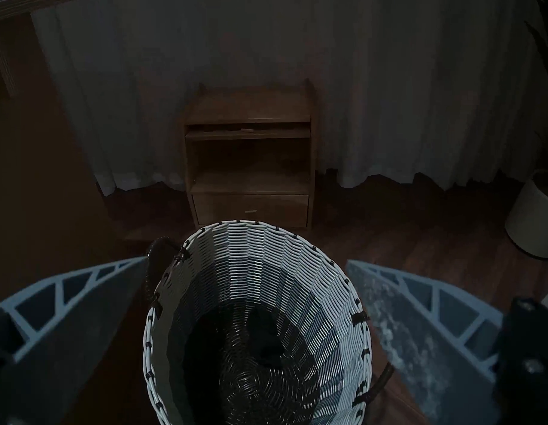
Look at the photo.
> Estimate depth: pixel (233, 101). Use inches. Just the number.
37
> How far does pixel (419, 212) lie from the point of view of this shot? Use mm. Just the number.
1072
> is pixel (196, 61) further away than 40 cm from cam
Yes.
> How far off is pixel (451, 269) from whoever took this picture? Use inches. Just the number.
35
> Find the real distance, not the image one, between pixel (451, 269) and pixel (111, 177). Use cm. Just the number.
130
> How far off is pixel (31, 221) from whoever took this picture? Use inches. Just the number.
13
